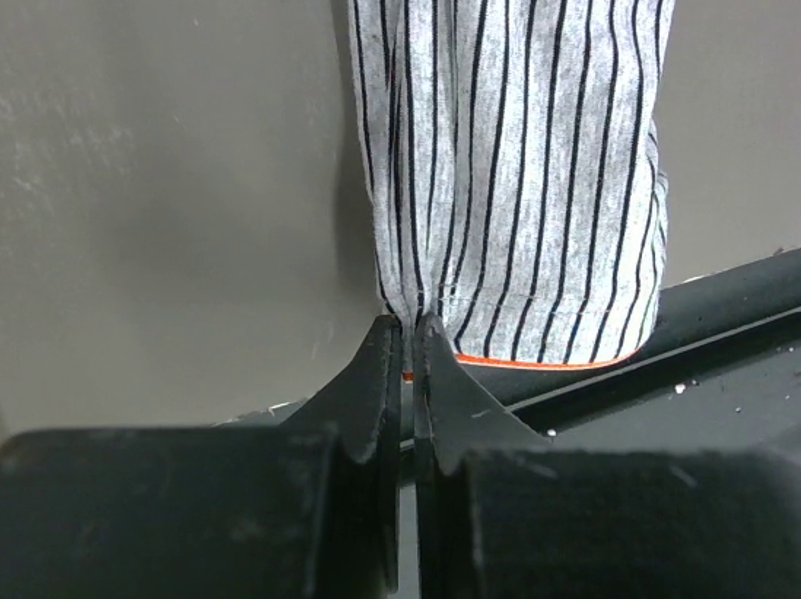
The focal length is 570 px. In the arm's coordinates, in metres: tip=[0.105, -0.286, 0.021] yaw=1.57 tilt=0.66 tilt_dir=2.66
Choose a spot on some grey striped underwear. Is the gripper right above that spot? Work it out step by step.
Grey striped underwear: at (511, 21)
Where the gripper would land: (392, 309)
Offset right in the picture ~ 0.021 m
Offset up in the picture ~ 0.075 m
Picture right, in the arm's axes = (cos(yaw), sin(yaw)) = (cos(1.57), sin(1.57)) = (0.001, 1.000)
Picture up, in the arm's axes = (-sin(yaw), cos(yaw)) = (-1.000, 0.001)
Move = offset right * picture right + offset up * picture up = 0.021 * (0.001, 1.000) + 0.075 * (-1.000, 0.001) = (-0.075, 0.021) m
Goal = tip + move = (0.105, -0.286) + (-0.075, 0.021) = (0.030, -0.265) m
Distance to move = sqrt((-0.075)**2 + 0.021**2) = 0.078 m
Lined up (within 0.02 m)? 0.078 >= 0.02, so no
